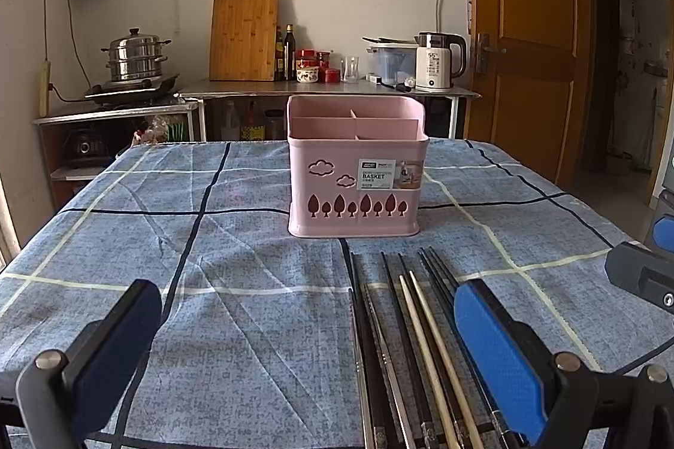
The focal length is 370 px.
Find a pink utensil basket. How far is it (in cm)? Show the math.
Position in the image: (353, 197)
Opposite edges: (289, 166), (424, 166)
Size in the image = 424 - 289 = 135 px
Physical size: about 13.9 cm
Depth = focal length * physical size / size in the image = 370 * 13.9 / 135 = 38.1 cm
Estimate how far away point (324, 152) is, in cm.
36.4
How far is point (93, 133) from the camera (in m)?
1.382
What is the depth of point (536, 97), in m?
1.490
